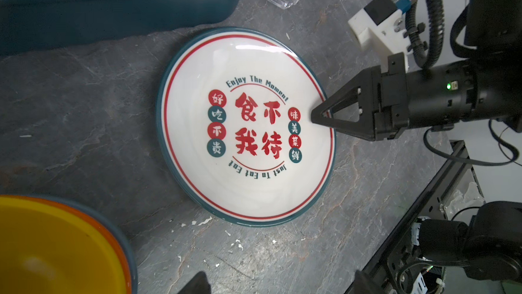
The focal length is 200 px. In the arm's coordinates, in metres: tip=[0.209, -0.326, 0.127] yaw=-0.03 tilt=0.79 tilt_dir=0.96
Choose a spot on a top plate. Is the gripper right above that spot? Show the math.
Top plate: at (249, 156)
Where the gripper would land: (220, 240)
Offset right in the picture ≈ 0.027 m
Offset up in the picture ≈ 0.081 m
Picture right, in the arm's axes = (cos(yaw), sin(yaw)) = (cos(-0.03), sin(-0.03)) = (1.000, -0.030)
Picture up, in the arm's axes = (-sin(yaw), cos(yaw)) = (0.030, 1.000)
Move = offset right * picture right + offset up * picture up = 0.027 * (1.000, -0.030) + 0.081 * (0.030, 1.000) = (0.029, 0.080) m
Target = tip + move = (0.209, -0.326) + (0.029, 0.080) = (0.238, -0.246) m
Length of the move = sqrt(0.029^2 + 0.080^2) = 0.085 m
Lined up (within 0.02 m)? 0.085 >= 0.02, so no
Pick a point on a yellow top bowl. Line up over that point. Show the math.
Yellow top bowl: at (63, 288)
Where the gripper would land: (220, 240)
Offset right in the picture ≈ -0.103 m
Offset up in the picture ≈ -0.015 m
Picture right, in the arm's axes = (cos(yaw), sin(yaw)) = (cos(-0.03), sin(-0.03)) = (1.000, -0.030)
Picture up, in the arm's axes = (-sin(yaw), cos(yaw)) = (0.030, 1.000)
Move = offset right * picture right + offset up * picture up = -0.103 * (1.000, -0.030) + (-0.015) * (0.030, 1.000) = (-0.103, -0.012) m
Target = tip + move = (0.209, -0.326) + (-0.103, -0.012) = (0.106, -0.338) m
Length of the move = sqrt((-0.103)^2 + (-0.012)^2) = 0.104 m
Already lined up (within 0.02 m)? 0.104 >= 0.02, so no
